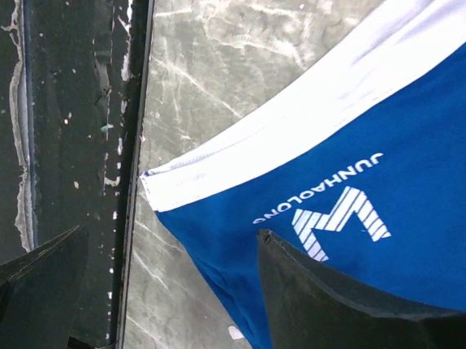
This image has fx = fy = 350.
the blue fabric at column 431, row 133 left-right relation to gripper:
right
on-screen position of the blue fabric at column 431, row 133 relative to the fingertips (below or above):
above
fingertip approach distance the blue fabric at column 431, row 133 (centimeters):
1.9
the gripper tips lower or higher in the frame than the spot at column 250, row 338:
higher
